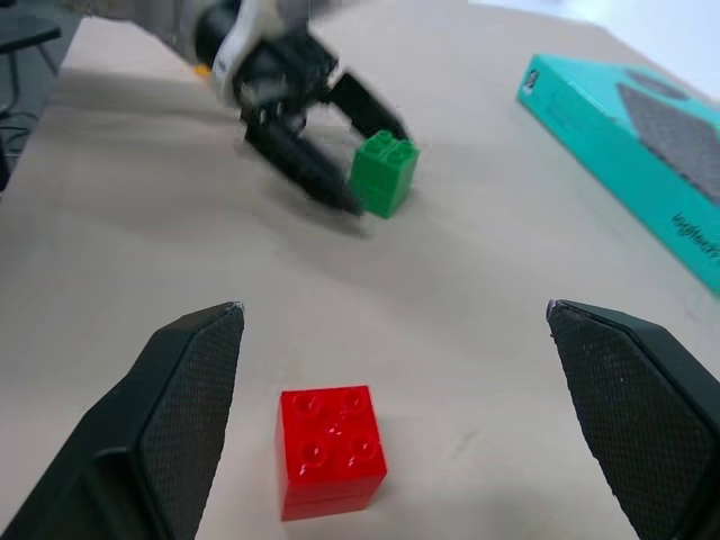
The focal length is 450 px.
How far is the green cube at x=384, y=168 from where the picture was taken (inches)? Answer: ~10.1 inches
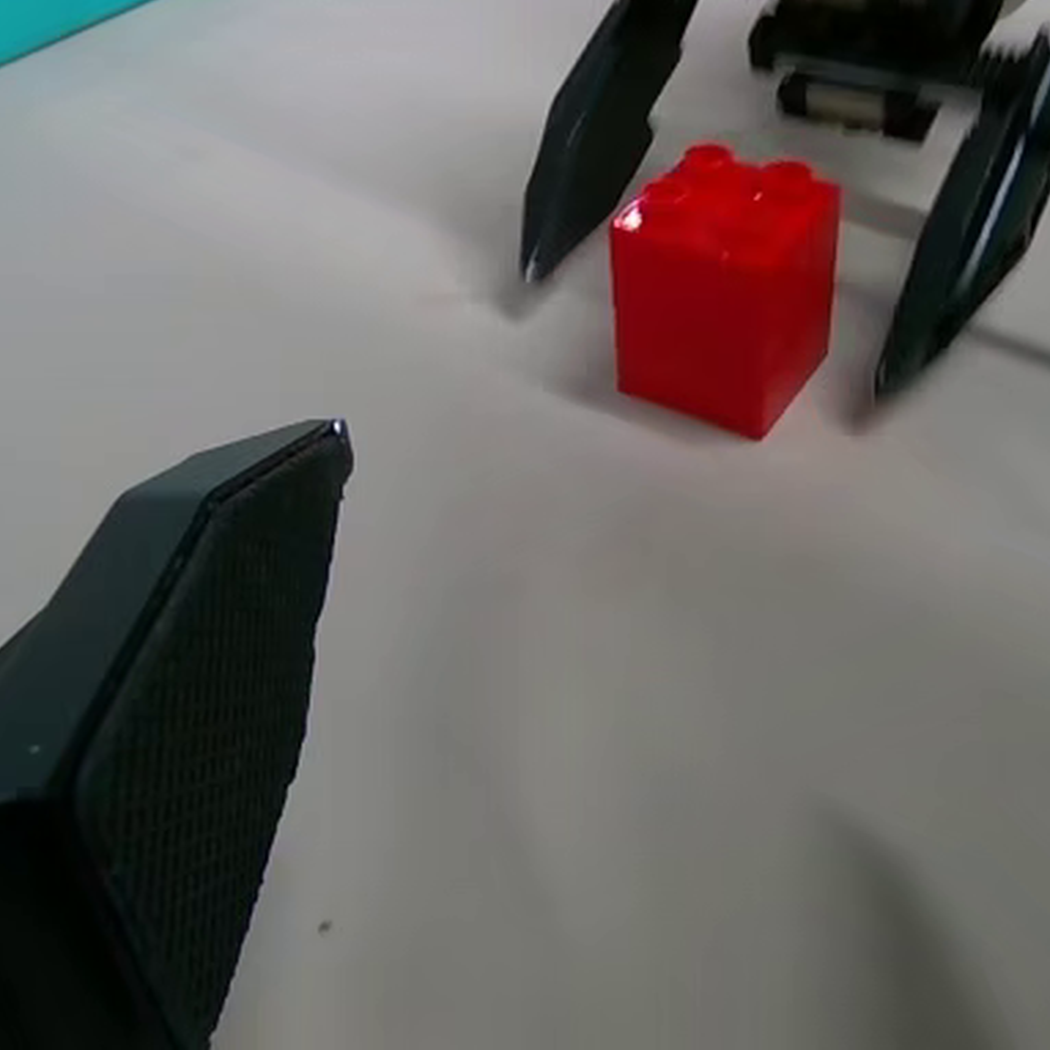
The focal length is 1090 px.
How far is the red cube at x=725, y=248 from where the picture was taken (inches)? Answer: ~6.9 inches
